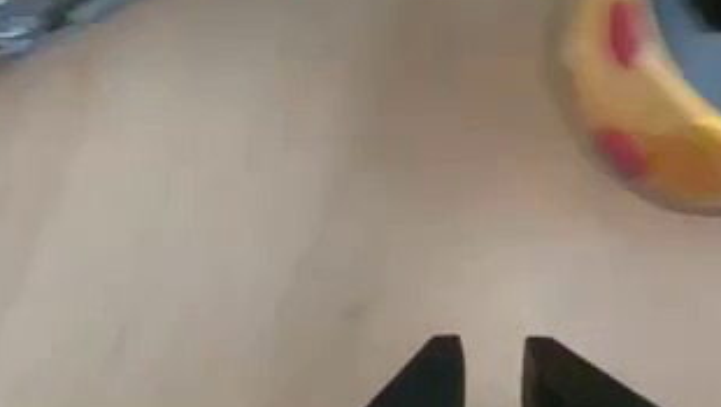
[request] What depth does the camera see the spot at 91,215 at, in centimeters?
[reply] About 14.3 centimeters
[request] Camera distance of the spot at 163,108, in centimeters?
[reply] About 14.7 centimeters
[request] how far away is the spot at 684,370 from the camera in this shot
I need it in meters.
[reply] About 0.137 meters
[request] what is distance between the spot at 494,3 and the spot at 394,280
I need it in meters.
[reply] About 0.059 meters
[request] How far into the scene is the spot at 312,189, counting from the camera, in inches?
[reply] About 5.7 inches
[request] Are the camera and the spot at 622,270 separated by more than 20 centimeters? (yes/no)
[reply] No
